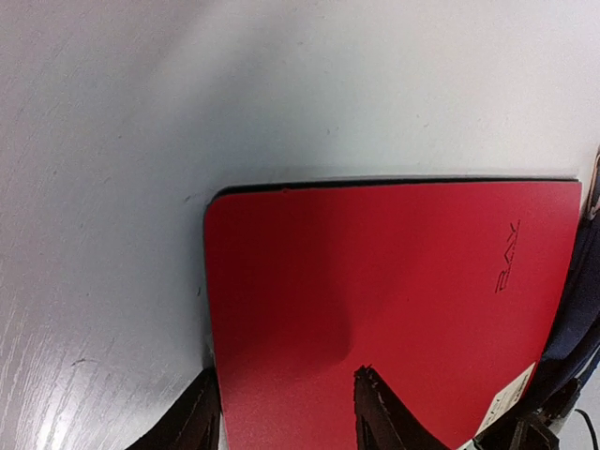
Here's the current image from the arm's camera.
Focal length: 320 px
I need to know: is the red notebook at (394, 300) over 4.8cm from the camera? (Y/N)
Y
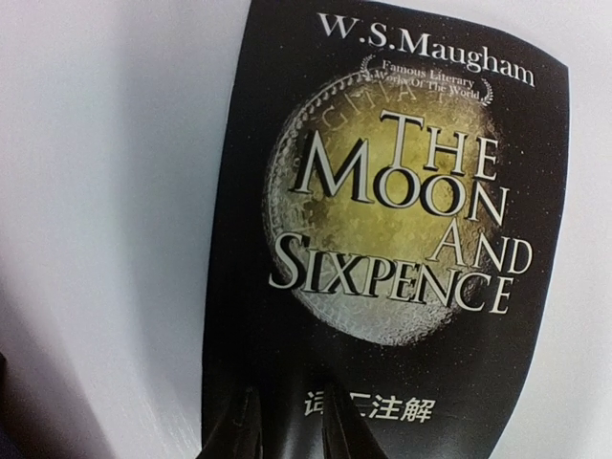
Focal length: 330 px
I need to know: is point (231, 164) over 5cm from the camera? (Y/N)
Y
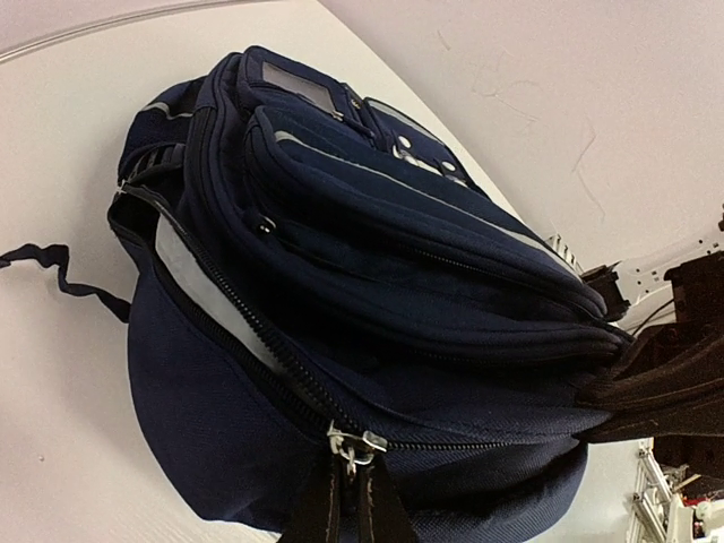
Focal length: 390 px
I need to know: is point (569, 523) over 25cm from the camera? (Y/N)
Y
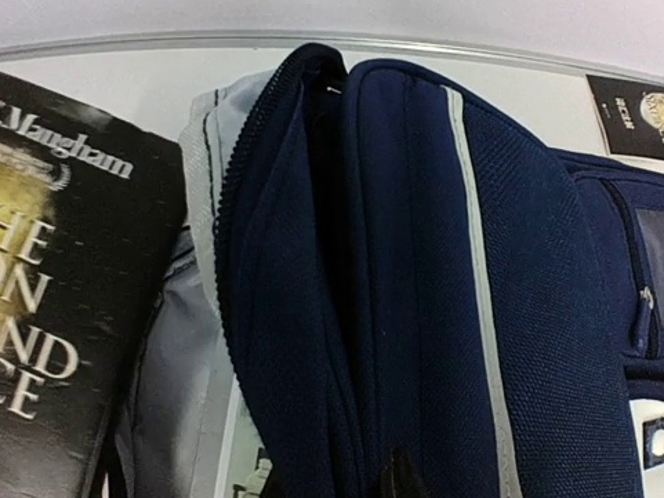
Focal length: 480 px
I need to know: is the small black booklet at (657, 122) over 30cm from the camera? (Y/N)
Y
